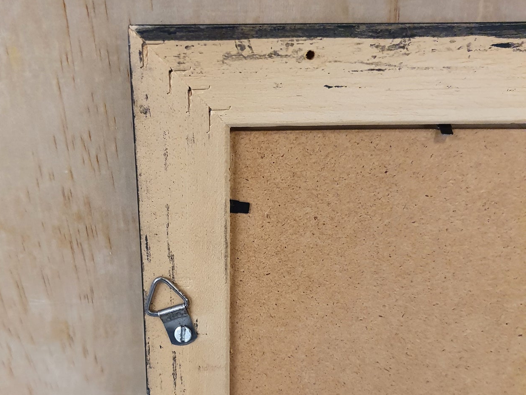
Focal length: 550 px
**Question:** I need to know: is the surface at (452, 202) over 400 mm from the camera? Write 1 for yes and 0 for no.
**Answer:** 0

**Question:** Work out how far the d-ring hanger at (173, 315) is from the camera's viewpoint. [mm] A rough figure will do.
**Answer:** 246 mm.

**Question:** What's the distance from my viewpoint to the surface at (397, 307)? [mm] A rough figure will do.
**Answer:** 259 mm.

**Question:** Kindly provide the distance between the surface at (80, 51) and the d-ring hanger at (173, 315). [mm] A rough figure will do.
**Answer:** 123 mm.

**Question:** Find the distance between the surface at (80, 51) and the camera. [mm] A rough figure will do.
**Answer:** 240 mm.

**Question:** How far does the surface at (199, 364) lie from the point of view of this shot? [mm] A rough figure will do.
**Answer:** 255 mm.

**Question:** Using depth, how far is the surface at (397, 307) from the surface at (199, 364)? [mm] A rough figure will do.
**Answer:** 97 mm.

